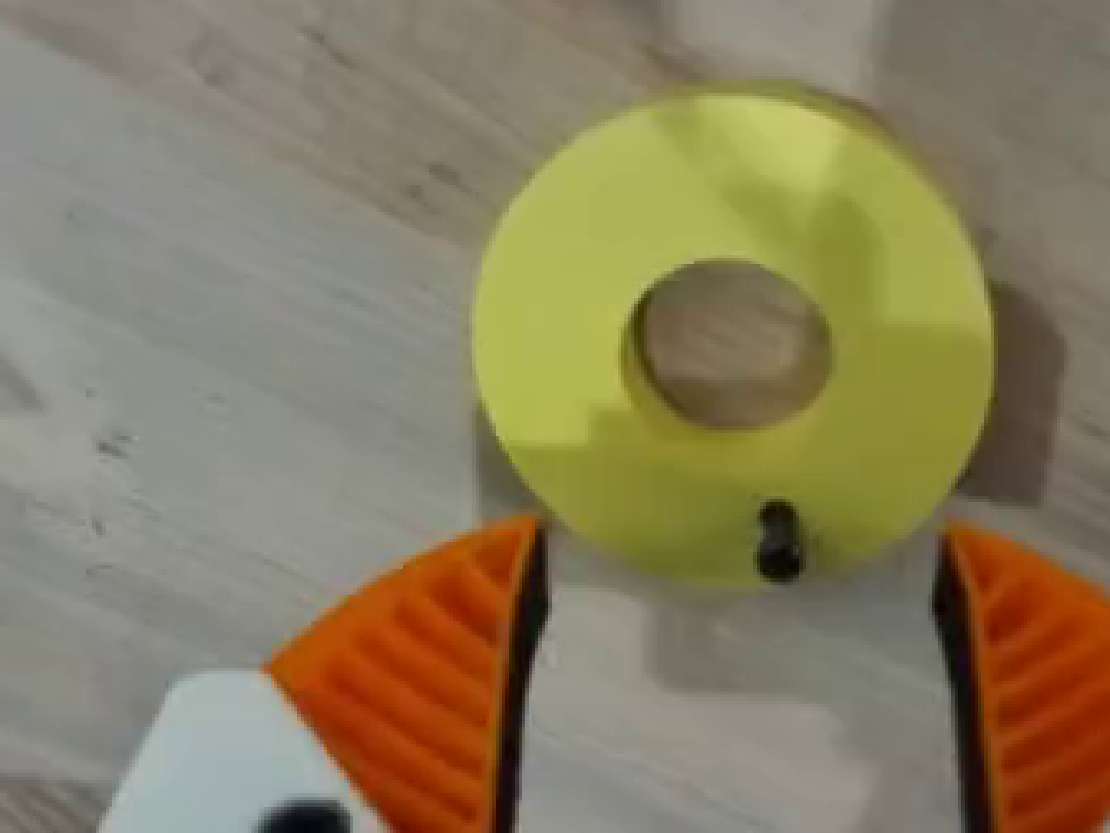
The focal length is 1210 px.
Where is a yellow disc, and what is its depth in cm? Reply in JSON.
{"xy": [754, 176], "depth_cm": 19.3}
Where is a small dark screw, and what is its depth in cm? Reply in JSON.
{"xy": [777, 560], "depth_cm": 20.9}
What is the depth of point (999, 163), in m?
0.20
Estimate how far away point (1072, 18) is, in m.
0.19
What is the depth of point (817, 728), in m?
0.26
